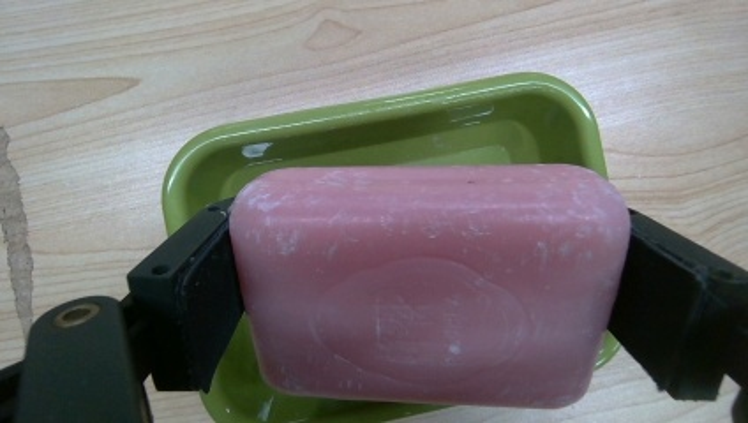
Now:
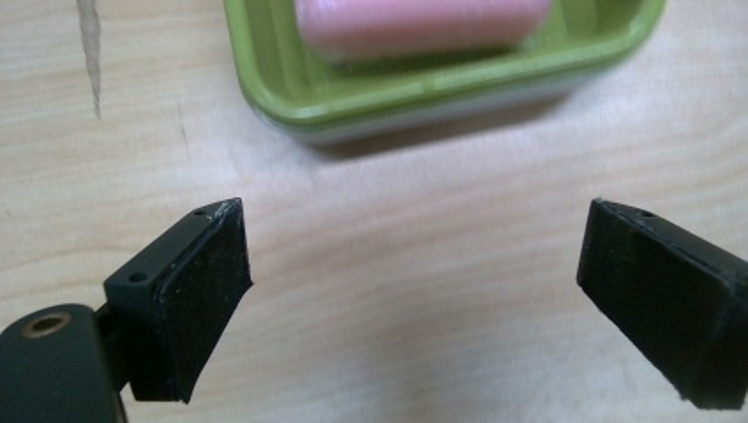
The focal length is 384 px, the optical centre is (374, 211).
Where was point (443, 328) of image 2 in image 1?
out of view
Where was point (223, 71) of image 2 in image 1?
hidden
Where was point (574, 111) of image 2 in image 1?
hidden
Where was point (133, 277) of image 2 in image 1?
on the gripper
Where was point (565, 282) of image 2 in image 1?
out of view
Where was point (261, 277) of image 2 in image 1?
out of view
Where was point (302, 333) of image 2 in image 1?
out of view
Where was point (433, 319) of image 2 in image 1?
out of view
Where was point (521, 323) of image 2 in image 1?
out of view
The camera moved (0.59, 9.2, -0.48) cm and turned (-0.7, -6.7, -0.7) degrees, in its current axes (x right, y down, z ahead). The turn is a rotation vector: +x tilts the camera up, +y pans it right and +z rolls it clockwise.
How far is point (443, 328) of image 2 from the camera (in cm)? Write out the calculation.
Match in image 1: out of view, so can't triangulate
Depth by eye ≈ 14.7 cm
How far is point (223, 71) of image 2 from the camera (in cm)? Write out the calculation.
Match in image 1: hidden, so can't triangulate
Depth by eye ≈ 15.4 cm
